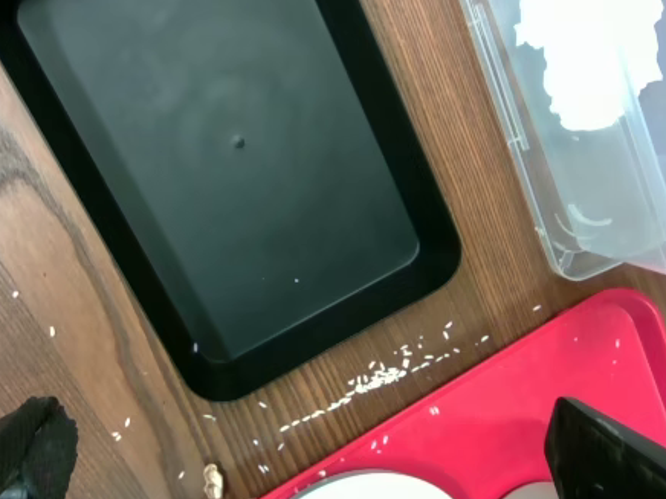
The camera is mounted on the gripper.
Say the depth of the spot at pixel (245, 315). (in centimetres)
around 32.4 cm
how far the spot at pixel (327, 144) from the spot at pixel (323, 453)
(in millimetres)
around 216 mm
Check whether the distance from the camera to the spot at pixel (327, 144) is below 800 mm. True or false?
true
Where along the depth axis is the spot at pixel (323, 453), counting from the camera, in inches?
around 13.9 in
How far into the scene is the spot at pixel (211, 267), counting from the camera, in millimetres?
around 314 mm
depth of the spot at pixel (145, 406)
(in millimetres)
around 316 mm
